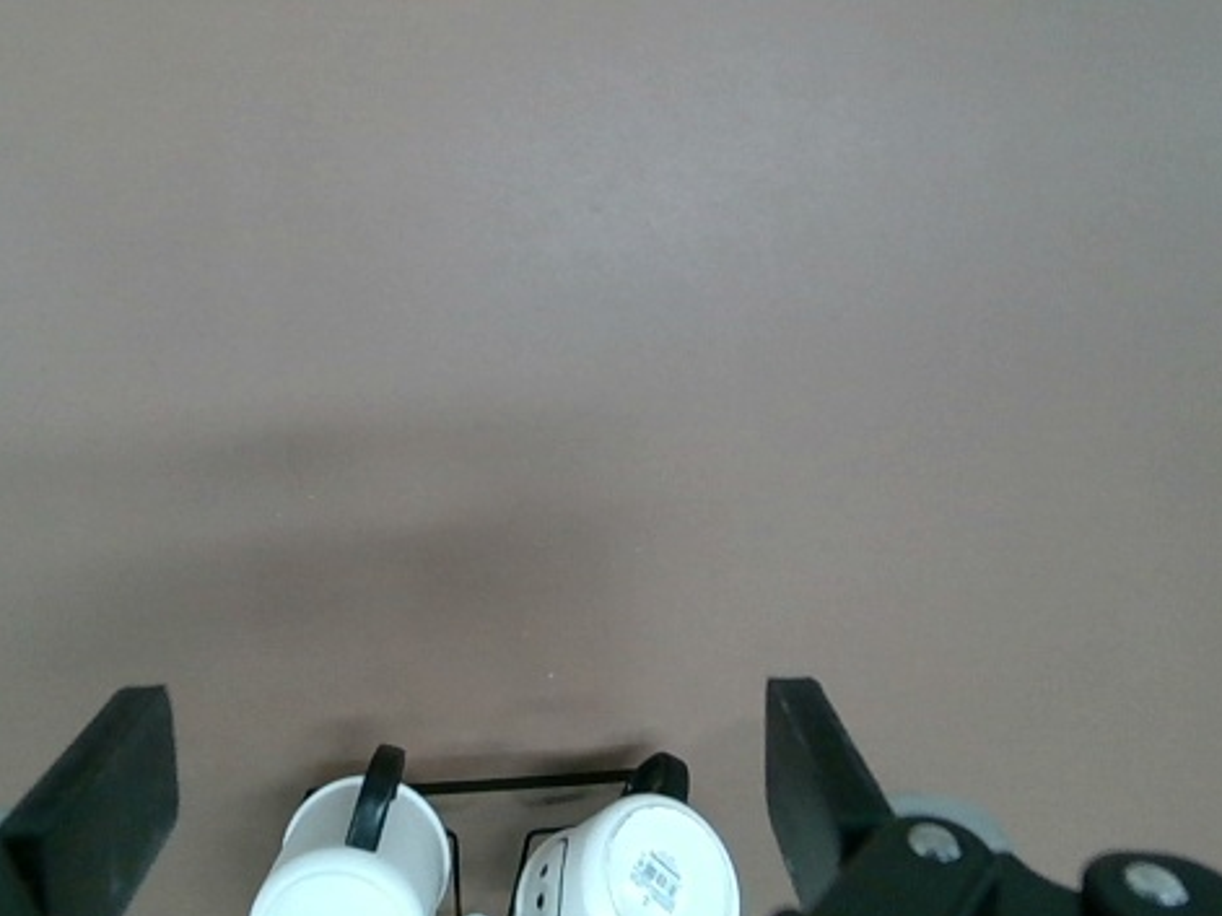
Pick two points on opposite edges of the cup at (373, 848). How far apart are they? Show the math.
Real size ≈ 9.3 cm
Endpoints: (281, 848), (447, 848)
Apparent size = 447 − 281 = 166 px
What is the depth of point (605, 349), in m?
0.611
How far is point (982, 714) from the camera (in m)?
0.626
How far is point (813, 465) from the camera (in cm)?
61.6
